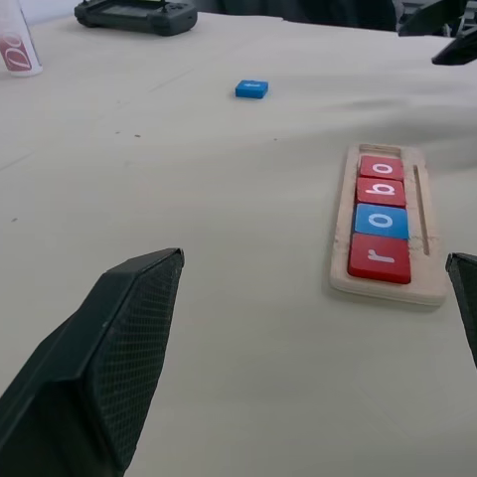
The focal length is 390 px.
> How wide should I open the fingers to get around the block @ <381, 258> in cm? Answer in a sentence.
A grasp on the block @ <381, 258> requires a jaw opening of about 3.0 centimetres.
